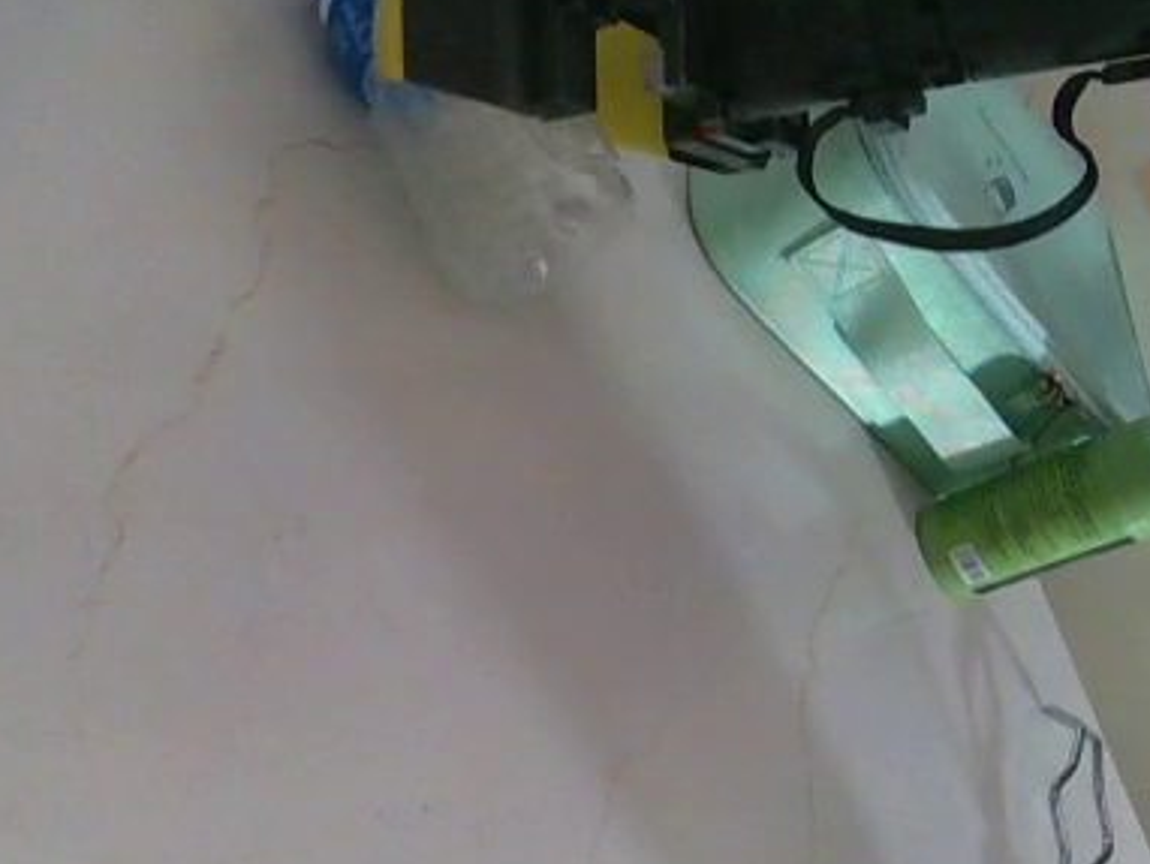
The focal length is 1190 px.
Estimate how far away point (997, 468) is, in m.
0.538
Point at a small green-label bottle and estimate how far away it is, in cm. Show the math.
Position in the image: (1109, 492)
Opposite edges: (1039, 459), (1072, 559)
Apparent size = sqrt((1072 - 1039)**2 + (559 - 459)**2) = 105 px
Physical size ~ 4.6 cm
Depth = focal length * physical size / apparent size = 1190 * 4.6 / 105 = 52.1 cm
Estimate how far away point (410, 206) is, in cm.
38.0
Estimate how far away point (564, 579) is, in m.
0.366
